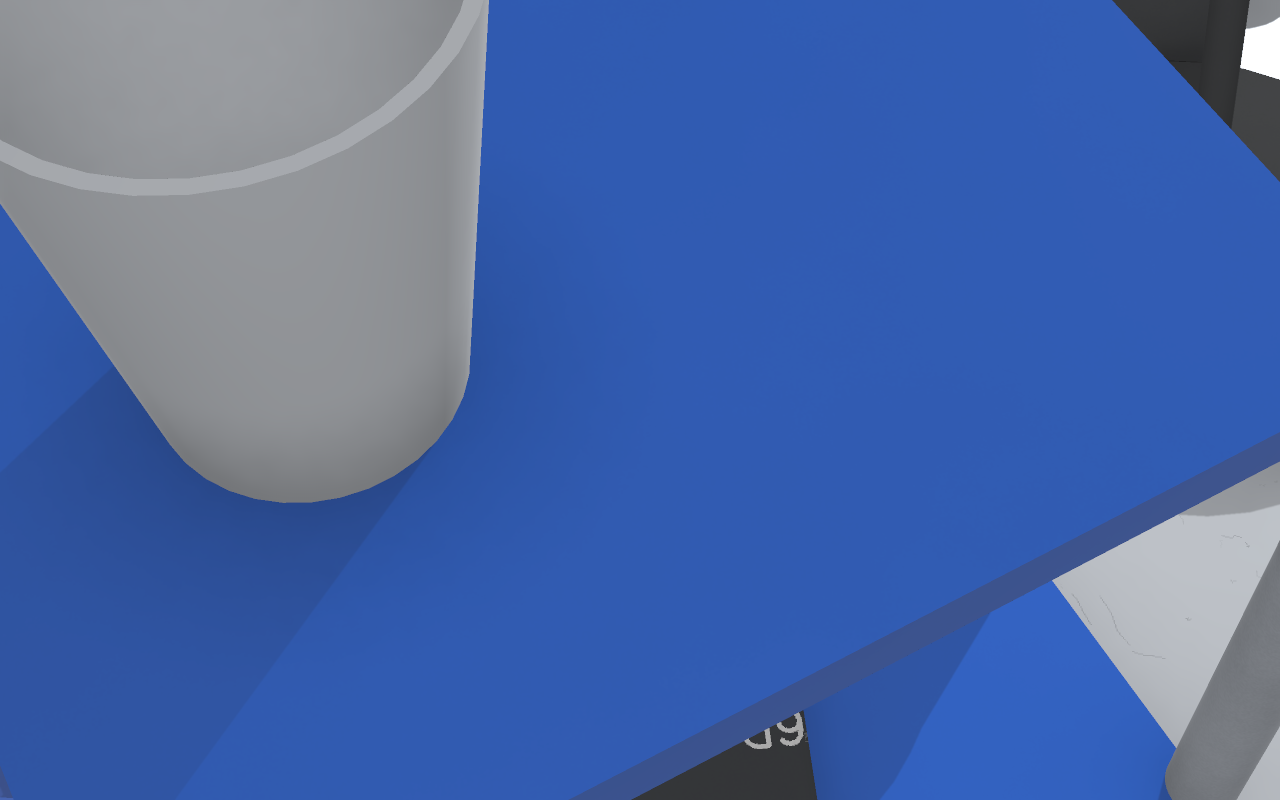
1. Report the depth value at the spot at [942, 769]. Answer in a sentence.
The estimated depth of the spot at [942, 769] from the camera is 59.1cm.
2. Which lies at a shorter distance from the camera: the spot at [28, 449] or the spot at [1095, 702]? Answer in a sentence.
Of the spot at [28, 449] and the spot at [1095, 702], the shallower in depth is the spot at [28, 449].
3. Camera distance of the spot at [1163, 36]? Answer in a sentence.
In this image, the depth of the spot at [1163, 36] is roughly 73.2cm.
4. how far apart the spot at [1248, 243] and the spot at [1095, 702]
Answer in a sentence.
The estimated distance from the spot at [1095, 702] to the spot at [1248, 243] is 22.1cm.
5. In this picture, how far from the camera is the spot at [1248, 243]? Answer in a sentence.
The range from the camera to the spot at [1248, 243] is 41.7cm.
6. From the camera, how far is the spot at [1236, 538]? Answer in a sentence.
The z-distance from the camera to the spot at [1236, 538] is 64.6cm.
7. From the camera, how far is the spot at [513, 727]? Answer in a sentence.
The photo places the spot at [513, 727] at a depth of 36.3cm.
